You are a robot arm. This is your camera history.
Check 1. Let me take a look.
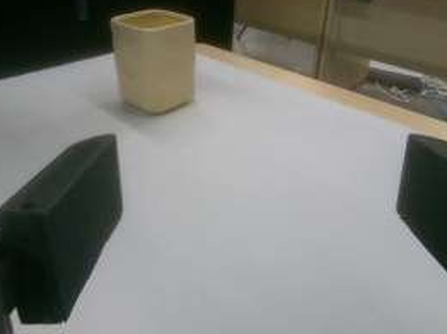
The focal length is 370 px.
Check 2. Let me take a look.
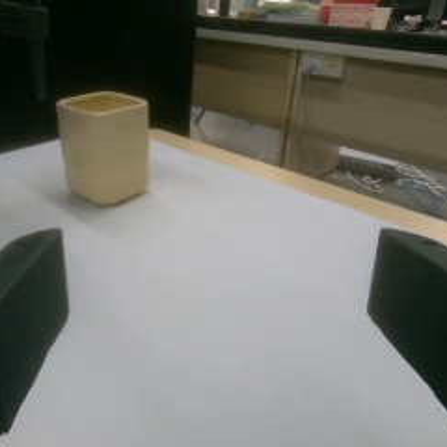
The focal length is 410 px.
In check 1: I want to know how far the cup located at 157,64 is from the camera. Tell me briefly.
The distance from the camera to the cup located at 157,64 is 42.1 cm.

